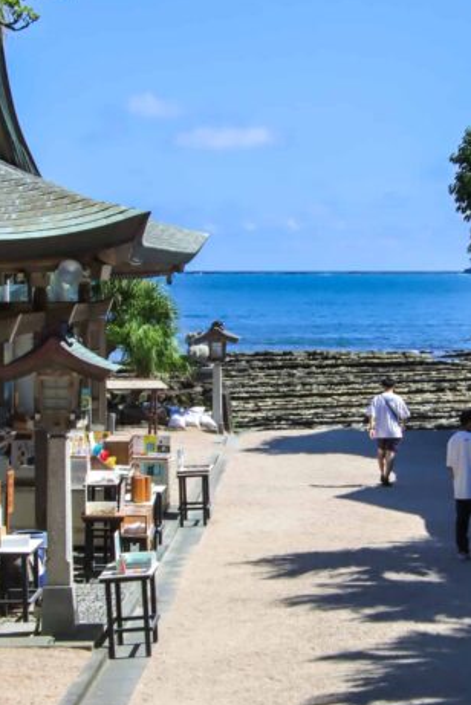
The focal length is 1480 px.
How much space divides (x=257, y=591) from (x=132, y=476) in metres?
3.29

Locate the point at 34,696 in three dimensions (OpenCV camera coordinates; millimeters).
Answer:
(-1447, 2488, 10889)

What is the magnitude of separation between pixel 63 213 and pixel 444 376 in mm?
29764

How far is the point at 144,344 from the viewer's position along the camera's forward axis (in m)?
34.7

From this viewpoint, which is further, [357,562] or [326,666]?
[357,562]

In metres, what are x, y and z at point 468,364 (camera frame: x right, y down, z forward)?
(6.83, 0.36, 43.09)

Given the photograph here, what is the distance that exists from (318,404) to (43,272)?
25.3m

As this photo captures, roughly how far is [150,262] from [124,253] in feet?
22.2

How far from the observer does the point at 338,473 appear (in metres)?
26.0

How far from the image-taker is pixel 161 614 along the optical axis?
1401cm

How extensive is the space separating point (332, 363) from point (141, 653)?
1217 inches

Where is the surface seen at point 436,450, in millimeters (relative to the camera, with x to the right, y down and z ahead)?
(4097, 1997, 30026)

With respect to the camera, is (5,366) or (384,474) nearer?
(5,366)

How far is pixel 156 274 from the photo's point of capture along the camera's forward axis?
2250 centimetres

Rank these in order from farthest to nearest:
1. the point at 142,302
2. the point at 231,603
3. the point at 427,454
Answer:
the point at 142,302
the point at 427,454
the point at 231,603

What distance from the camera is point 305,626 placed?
13.1 m

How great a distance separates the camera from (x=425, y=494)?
73.9 ft

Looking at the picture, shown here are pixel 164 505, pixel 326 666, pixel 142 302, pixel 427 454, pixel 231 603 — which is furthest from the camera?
pixel 142 302

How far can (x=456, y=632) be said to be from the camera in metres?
12.4

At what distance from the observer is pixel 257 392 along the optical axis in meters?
39.4

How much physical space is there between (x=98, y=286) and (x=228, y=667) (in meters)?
12.2

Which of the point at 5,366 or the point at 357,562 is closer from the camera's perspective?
the point at 5,366

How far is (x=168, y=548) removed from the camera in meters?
17.9
